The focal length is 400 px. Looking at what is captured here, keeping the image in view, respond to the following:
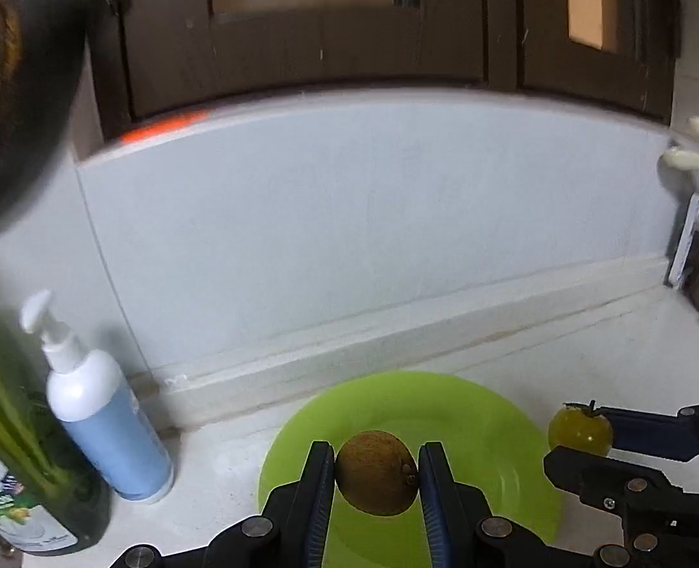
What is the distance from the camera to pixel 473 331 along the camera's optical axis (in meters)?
0.40

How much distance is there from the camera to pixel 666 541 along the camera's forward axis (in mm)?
60

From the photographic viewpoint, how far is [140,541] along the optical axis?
226 mm

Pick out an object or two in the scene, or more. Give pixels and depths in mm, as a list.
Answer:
- brown kiwi (378, 474): 102 mm
- green plate (484, 431): 288 mm
- white pump bottle (105, 425): 211 mm

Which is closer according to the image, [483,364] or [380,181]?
[380,181]

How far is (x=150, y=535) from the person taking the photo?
9.13 inches

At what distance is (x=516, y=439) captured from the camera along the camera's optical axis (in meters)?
0.27

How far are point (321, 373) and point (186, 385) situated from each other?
4.90 inches

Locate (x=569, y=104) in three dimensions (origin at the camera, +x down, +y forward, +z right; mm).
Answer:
(-224, 379, 248)

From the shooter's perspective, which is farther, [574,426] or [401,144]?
[401,144]

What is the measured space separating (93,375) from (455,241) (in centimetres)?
31.6

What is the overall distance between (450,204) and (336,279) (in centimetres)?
11.9

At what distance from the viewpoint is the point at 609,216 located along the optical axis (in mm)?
412

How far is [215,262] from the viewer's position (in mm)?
293

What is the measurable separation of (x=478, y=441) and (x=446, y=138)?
0.25 m

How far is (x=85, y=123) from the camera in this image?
23.5 centimetres

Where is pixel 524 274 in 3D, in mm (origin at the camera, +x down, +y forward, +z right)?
(-16, 406, 191)
